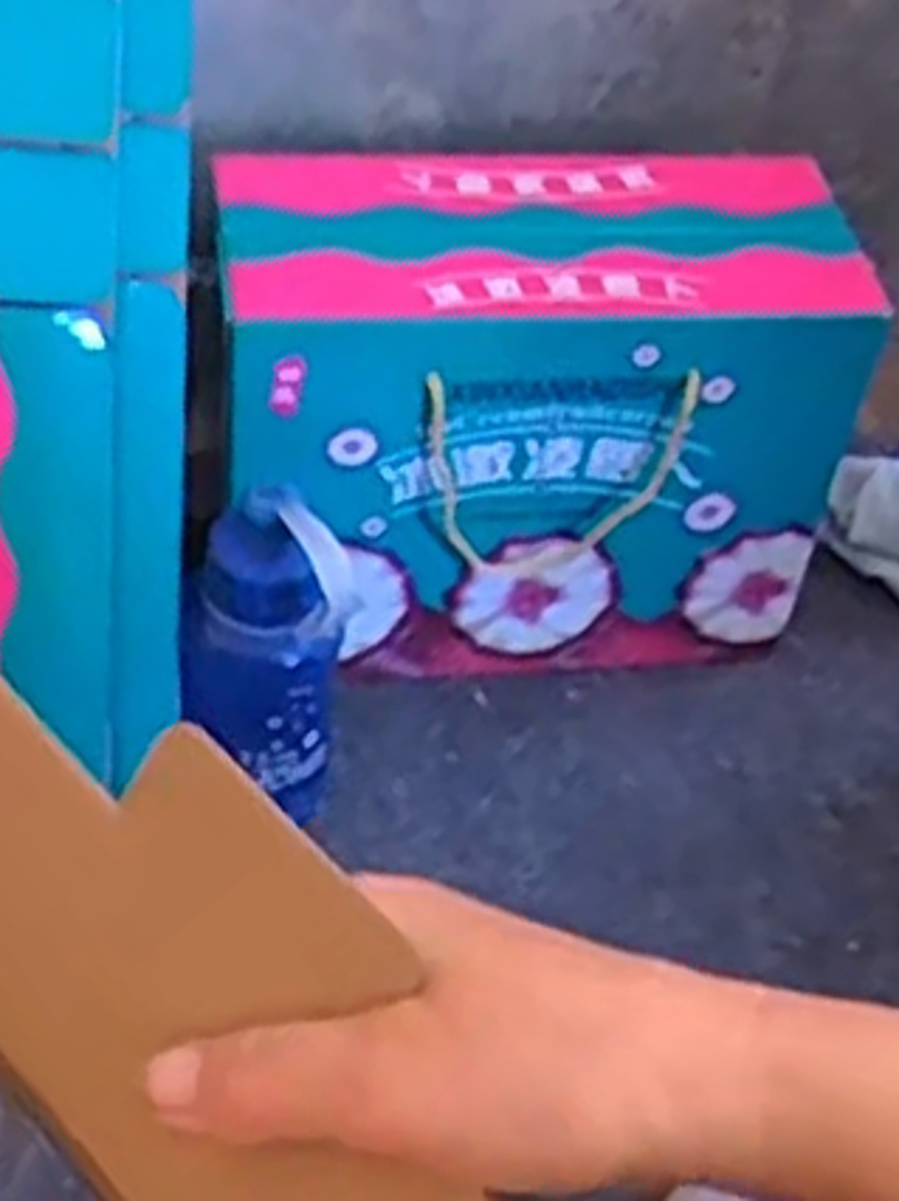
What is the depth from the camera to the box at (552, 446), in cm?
102.0
